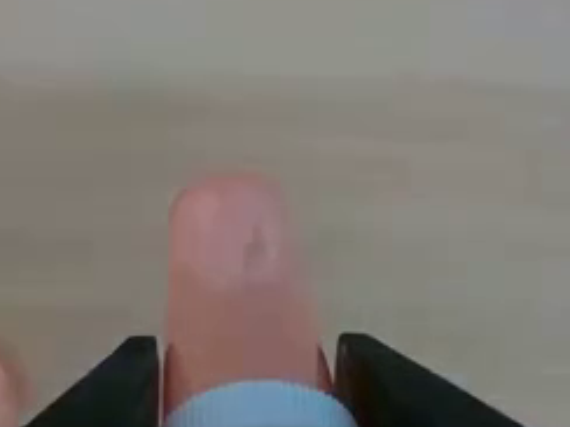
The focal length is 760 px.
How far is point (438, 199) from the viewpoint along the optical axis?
0.703 feet

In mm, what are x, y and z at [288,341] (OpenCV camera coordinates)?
(0, 17, 98)

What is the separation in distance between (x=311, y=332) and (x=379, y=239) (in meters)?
0.109

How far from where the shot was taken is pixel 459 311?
0.220 meters

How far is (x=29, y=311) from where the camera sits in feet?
0.595

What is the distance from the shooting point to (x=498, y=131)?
0.217 meters

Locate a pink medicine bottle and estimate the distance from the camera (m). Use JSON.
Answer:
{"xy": [239, 283], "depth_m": 0.111}

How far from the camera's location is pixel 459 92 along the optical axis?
0.695 feet

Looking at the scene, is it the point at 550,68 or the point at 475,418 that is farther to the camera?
the point at 550,68

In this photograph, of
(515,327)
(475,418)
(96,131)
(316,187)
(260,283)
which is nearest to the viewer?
(475,418)

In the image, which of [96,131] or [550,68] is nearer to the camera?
[96,131]

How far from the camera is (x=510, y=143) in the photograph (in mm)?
218

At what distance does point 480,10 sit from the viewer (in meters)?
0.210

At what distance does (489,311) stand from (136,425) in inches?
6.37

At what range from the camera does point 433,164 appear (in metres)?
0.213

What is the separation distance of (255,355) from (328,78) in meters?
0.117

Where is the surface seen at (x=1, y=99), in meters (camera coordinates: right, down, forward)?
(-0.067, -0.027, 0.172)

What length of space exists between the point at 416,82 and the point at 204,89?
0.192 feet
